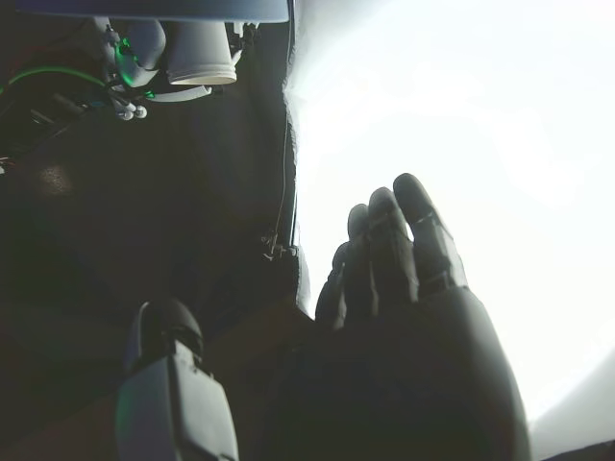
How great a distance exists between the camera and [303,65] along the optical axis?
40.9 centimetres

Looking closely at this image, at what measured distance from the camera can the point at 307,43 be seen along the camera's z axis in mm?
391

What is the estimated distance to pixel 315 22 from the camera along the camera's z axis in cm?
37.2

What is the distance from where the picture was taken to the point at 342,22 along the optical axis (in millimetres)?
349

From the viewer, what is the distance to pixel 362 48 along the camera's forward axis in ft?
1.13

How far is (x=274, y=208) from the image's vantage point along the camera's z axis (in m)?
0.58
